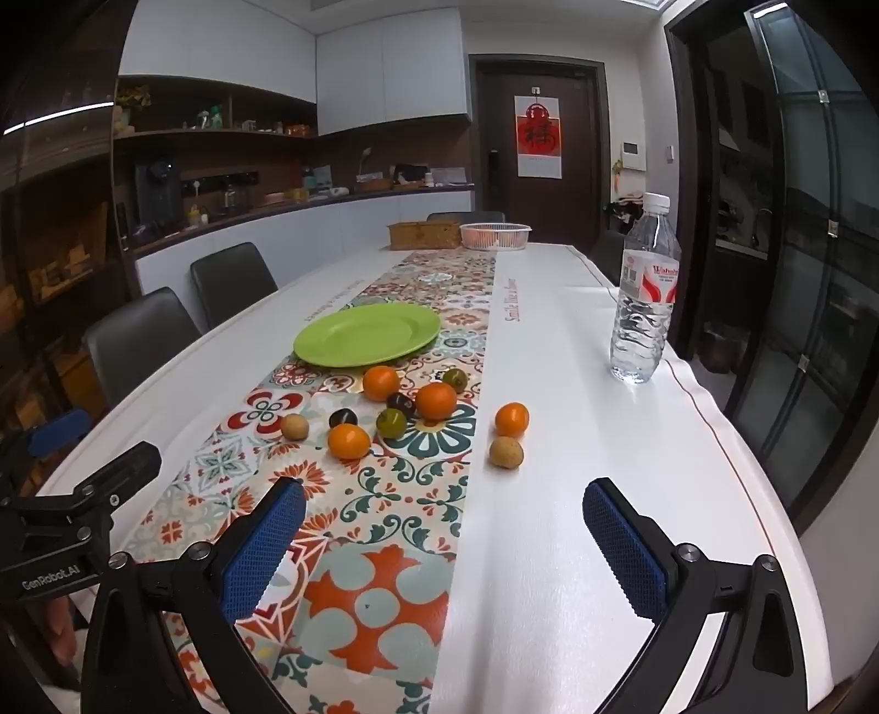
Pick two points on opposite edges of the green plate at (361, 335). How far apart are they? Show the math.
Physical span ≈ 21.7 cm
Opposite edges: (293, 347), (440, 322)
Span in pixels = √((440 − 293)² + (347 − 322)²) = 149 px
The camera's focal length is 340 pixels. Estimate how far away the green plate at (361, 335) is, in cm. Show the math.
Distance = focal length × physical span ÷ span in pixels = 340 × 21.7 ÷ 149 = 49.5 cm
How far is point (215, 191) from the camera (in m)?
1.325
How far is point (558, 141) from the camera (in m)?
1.942
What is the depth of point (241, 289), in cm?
111.6
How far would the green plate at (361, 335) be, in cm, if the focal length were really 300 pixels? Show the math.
Distance = focal length × physical span ÷ span in pixels = 300 × 21.7 ÷ 149 = 43.7 cm
